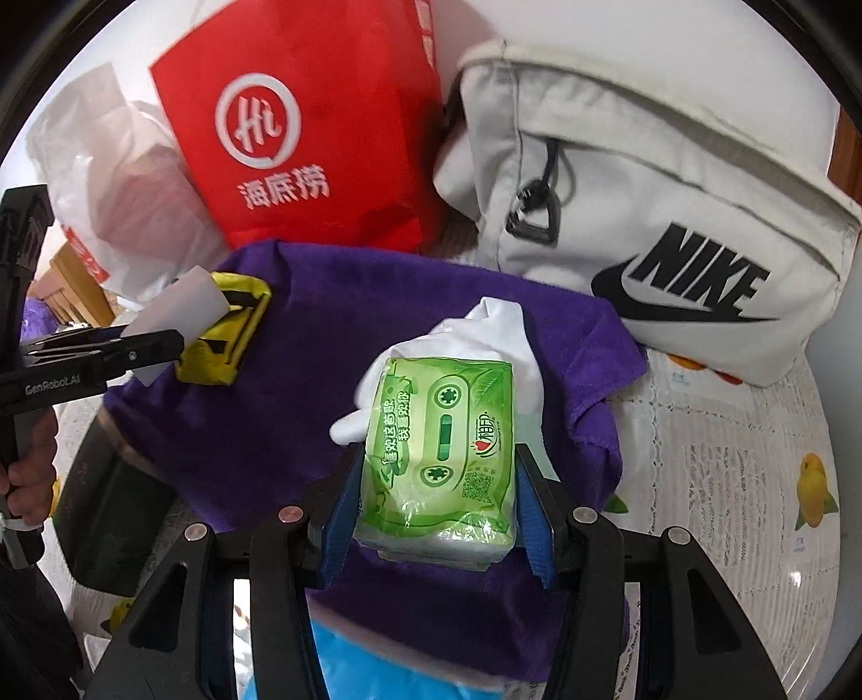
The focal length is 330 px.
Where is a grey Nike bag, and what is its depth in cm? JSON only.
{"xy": [597, 183], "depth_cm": 14.4}
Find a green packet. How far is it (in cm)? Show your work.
Pixel: (438, 475)
Edges: (365, 456), (513, 462)
Size in pixels = √((513 − 365)² + (462 − 456)²) = 148 px
Physical size ≈ 4.9 cm
Depth = focal length × physical size ÷ size in pixels = 330 × 4.9 ÷ 148 = 10.9 cm
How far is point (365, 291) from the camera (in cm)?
24.9
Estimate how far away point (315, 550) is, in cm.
6.4
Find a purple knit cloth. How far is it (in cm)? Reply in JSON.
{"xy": [241, 450], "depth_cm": 18.2}
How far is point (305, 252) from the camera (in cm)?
25.6
